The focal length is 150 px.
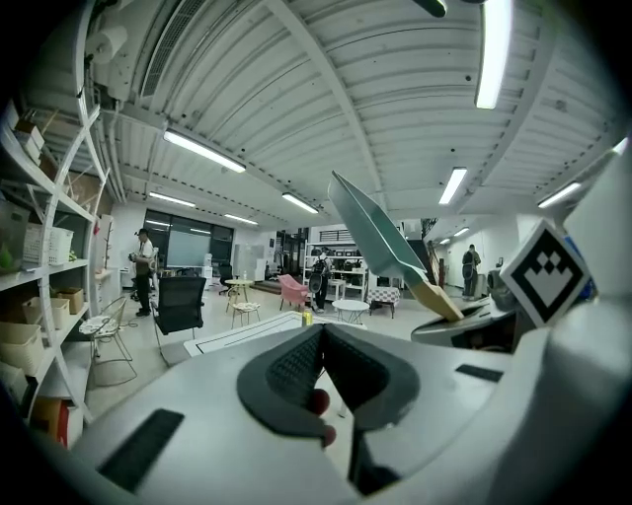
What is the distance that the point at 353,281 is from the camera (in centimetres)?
410.7

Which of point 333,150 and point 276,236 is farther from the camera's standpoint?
point 276,236

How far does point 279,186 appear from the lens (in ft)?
9.90

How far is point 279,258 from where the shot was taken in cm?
499.9

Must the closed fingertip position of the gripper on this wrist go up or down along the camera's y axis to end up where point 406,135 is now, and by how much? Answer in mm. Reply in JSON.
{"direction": "up", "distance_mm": 1609}

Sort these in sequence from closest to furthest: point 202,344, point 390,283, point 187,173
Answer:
point 202,344 < point 187,173 < point 390,283

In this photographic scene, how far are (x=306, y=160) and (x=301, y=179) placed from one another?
600mm

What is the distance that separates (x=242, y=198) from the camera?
377.4 cm

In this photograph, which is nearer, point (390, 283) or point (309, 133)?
point (309, 133)

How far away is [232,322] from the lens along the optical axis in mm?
2382

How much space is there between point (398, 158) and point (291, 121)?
5.533 feet

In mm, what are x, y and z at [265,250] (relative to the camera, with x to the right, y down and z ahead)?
(-1854, -70, 5078)

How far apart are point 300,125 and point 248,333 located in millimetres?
2263

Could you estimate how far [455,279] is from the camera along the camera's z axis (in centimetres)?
388.4

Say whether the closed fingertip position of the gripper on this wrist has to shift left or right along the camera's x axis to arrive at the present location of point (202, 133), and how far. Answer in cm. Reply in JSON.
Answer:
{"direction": "left", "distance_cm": 168.4}

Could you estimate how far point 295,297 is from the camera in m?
3.36

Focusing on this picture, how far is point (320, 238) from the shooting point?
4.95 metres

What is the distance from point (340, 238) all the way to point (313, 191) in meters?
1.95

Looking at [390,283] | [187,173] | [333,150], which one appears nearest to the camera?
[333,150]

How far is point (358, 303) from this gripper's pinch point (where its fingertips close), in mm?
2026

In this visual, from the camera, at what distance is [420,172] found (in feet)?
7.20

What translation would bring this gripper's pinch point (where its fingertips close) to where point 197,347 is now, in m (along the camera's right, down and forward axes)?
(-0.525, 0.358, 0.359)

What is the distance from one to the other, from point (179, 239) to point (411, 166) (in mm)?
6736

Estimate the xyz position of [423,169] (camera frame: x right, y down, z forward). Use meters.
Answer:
(1.835, -1.451, 2.090)

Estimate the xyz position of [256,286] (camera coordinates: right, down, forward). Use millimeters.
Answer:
(-2379, 1338, 5445)

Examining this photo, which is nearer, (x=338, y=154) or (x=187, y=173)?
(x=338, y=154)

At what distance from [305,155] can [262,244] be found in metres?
3.61
